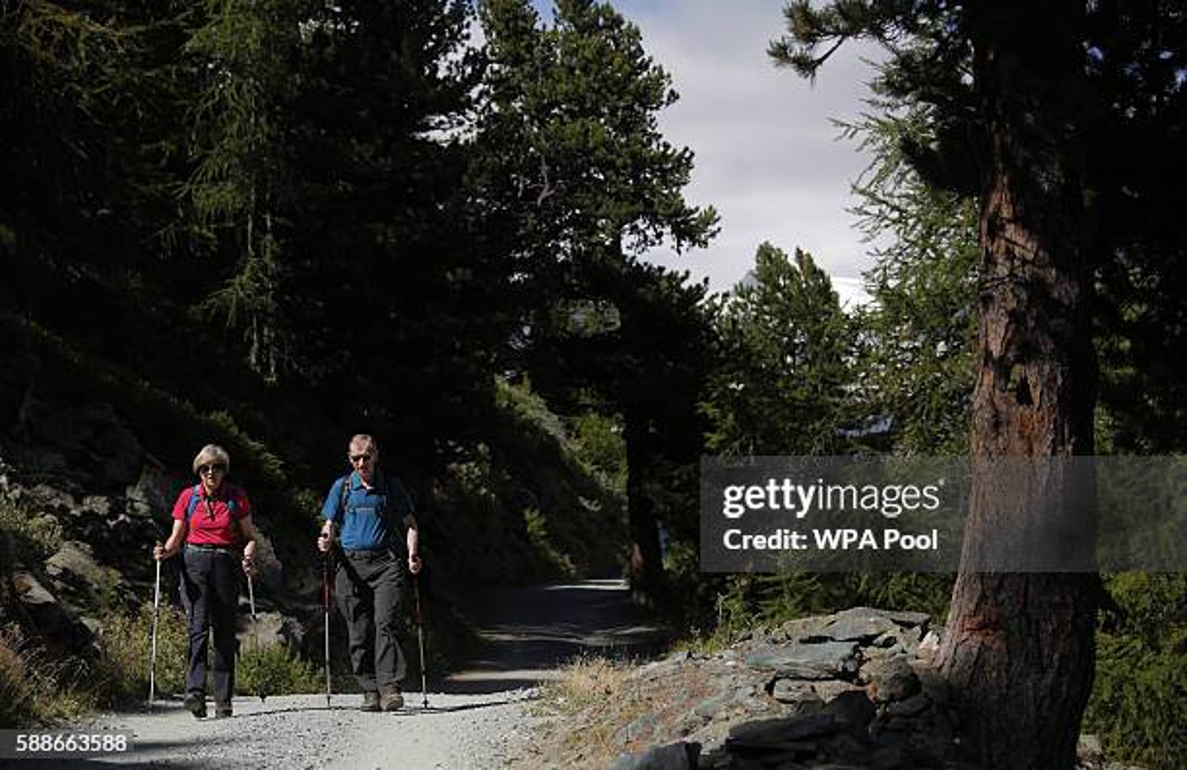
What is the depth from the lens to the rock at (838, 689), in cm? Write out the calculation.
Edges: (821, 700), (862, 686)
Real span across the view ≈ 31.6 cm
Span in pixels = √((862 − 821)² + (700 − 686)²) = 43 px
Focal length ≈ 1270 px
Depth = focal length × real span ÷ span in pixels = 1270 × 31.6 ÷ 43 = 933.3 cm
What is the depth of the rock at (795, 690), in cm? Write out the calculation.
Edges: (770, 692), (819, 697)
Real span across the view ≈ 35.5 cm
Span in pixels = √((819 − 770)² + (697 − 692)²) = 49 px
Depth = focal length × real span ÷ span in pixels = 1270 × 35.5 ÷ 49 = 920.1 cm
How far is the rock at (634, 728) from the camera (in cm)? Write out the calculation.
Edges: (613, 743), (660, 714)
Real span across the view ≈ 39.0 cm
Span in pixels = √((660 − 613)² + (743 − 714)²) = 55 px
Depth = focal length × real span ÷ span in pixels = 1270 × 39.0 ÷ 55 = 900.5 cm
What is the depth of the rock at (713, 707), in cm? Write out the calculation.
Edges: (692, 716), (734, 695)
Real span across the view ≈ 33.9 cm
Span in pixels = √((734 − 692)² + (716 − 695)²) = 47 px
Depth = focal length × real span ÷ span in pixels = 1270 × 33.9 ÷ 47 = 916.0 cm
